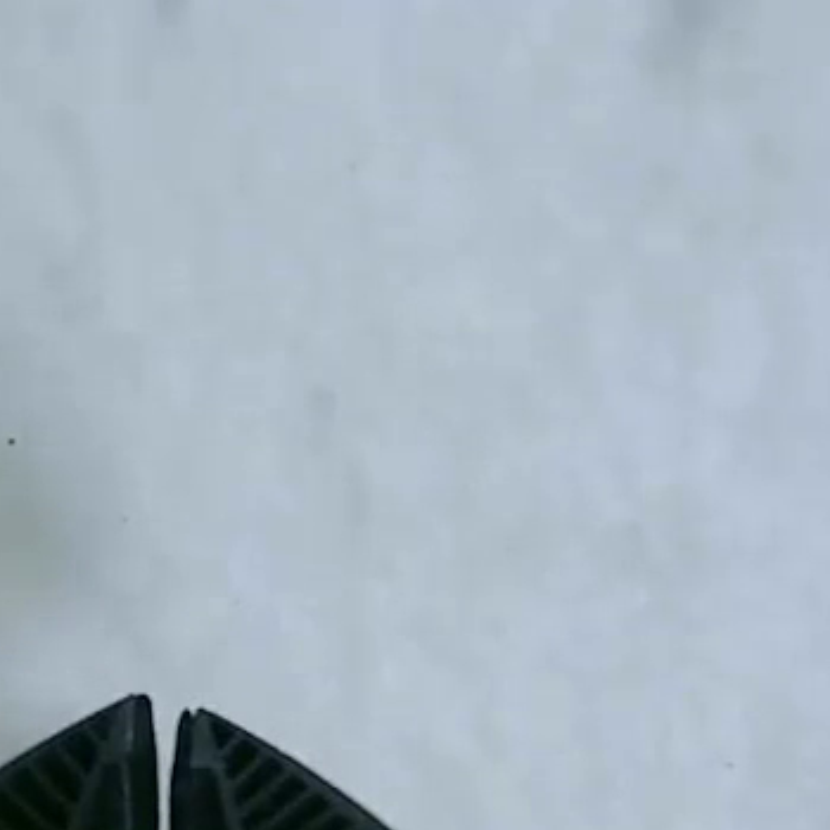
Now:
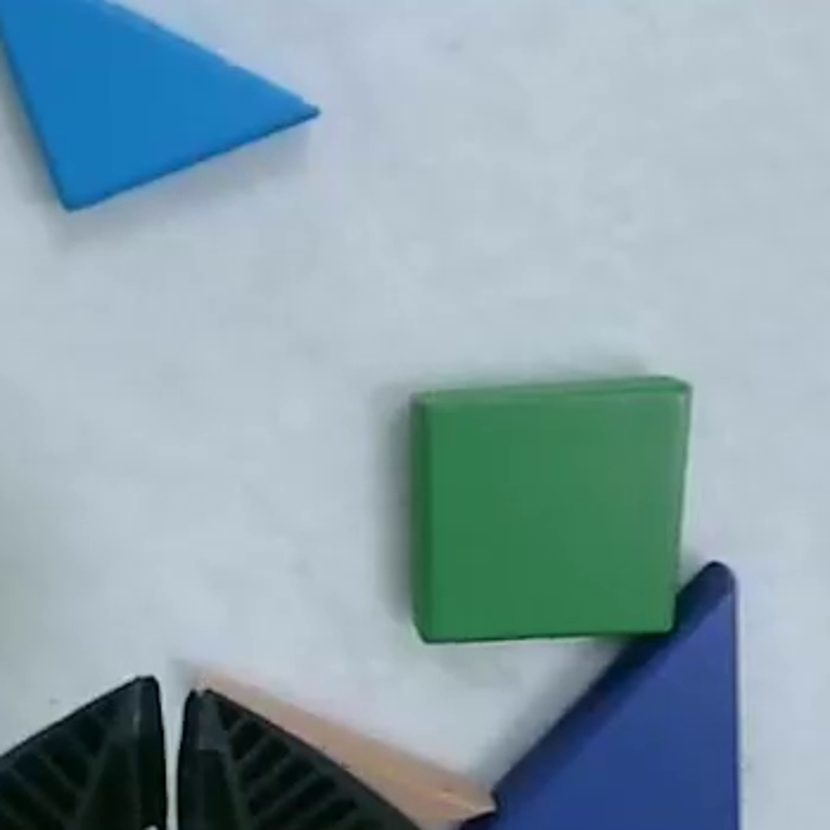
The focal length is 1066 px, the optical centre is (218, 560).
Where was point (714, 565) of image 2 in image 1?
out of view
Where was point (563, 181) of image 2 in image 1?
out of view
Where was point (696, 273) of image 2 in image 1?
out of view
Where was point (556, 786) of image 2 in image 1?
out of view
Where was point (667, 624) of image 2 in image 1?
out of view
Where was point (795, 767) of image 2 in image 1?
out of view
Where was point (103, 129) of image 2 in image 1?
out of view
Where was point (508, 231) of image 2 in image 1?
out of view
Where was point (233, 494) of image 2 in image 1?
out of view
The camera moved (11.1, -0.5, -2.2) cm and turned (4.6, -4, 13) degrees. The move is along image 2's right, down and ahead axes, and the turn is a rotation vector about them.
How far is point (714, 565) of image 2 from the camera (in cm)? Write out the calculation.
Match in image 1: out of view, so can't triangulate
Depth by eye ≈ 15.4 cm
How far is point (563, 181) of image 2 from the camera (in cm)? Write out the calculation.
Match in image 1: out of view, so can't triangulate
Depth by eye ≈ 14.0 cm
